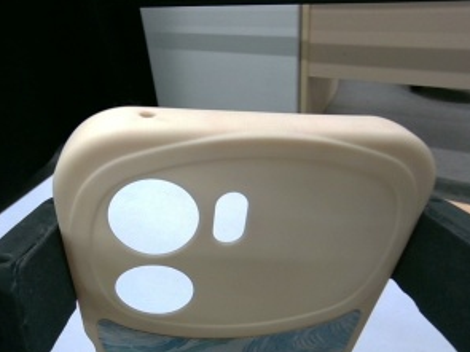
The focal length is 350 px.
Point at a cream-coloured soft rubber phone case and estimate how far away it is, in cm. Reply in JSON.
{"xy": [327, 176], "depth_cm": 6.8}
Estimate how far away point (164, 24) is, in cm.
159.8
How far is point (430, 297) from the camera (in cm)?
7.6
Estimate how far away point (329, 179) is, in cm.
6.8
